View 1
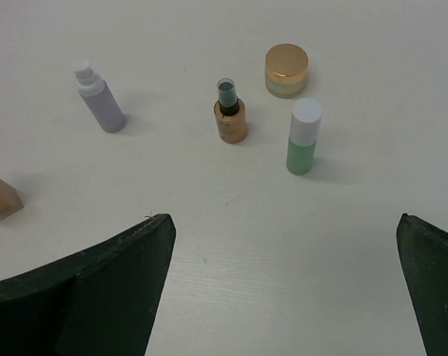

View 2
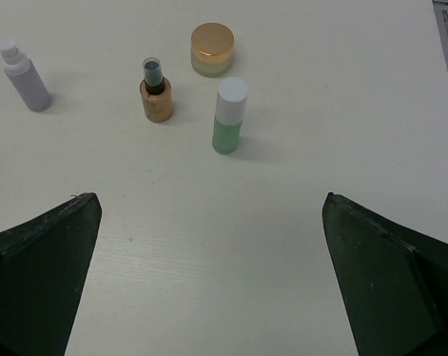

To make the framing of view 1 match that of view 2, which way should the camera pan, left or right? Right.
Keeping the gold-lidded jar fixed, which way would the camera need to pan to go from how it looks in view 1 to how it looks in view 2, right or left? Right.
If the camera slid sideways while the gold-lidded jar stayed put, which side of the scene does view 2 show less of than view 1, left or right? Left.
